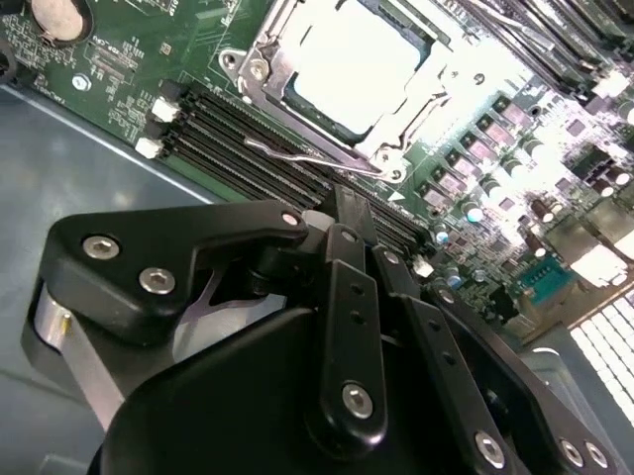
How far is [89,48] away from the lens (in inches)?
6.74

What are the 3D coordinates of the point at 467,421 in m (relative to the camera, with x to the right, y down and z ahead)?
(0.027, 0.034, 0.070)

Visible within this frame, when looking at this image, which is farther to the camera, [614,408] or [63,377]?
[614,408]

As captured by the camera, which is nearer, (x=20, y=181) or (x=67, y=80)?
(x=20, y=181)

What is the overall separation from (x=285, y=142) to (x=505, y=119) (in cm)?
10.2

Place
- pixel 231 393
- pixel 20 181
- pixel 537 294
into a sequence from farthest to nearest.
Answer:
pixel 537 294, pixel 20 181, pixel 231 393

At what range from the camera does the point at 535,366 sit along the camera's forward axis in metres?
0.19

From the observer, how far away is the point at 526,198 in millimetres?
204

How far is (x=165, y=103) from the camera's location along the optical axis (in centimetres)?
16.6

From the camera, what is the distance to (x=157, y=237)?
0.08m

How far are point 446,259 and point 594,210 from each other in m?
0.08

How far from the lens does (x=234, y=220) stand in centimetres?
10.2

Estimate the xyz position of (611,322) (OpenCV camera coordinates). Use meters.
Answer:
(0.144, 0.043, 0.188)

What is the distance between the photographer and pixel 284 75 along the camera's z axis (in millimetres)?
168

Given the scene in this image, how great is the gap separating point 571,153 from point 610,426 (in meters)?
0.12

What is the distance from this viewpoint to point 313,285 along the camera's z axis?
0.10 meters

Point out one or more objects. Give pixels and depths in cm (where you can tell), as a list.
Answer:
- motherboard socket [260, 67]: 16.8 cm
- wire lever [312, 159]
- cpu [347, 64]: 16.4 cm

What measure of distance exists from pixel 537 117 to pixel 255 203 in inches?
5.73
